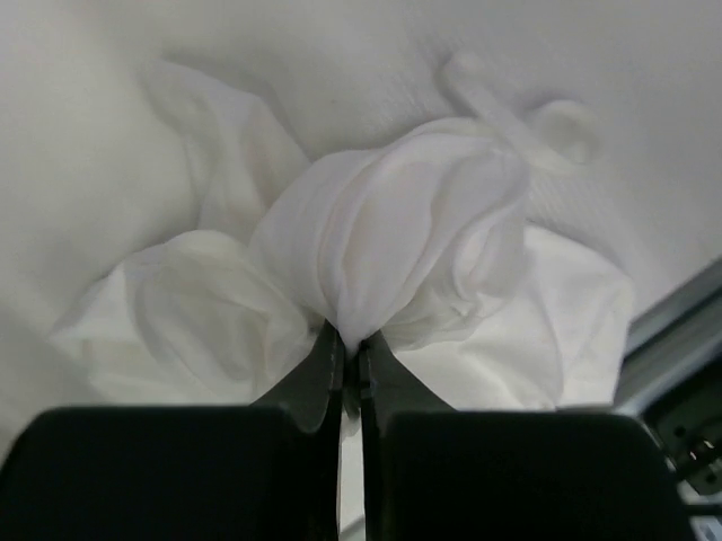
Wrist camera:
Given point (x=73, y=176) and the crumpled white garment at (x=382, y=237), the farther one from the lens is point (x=73, y=176).
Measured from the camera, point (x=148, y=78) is 162mm away.
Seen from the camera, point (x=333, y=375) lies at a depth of 94mm.
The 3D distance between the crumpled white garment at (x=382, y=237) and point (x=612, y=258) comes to 121mm.
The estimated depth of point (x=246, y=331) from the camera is 172mm.
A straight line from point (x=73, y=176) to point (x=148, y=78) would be 48mm long.
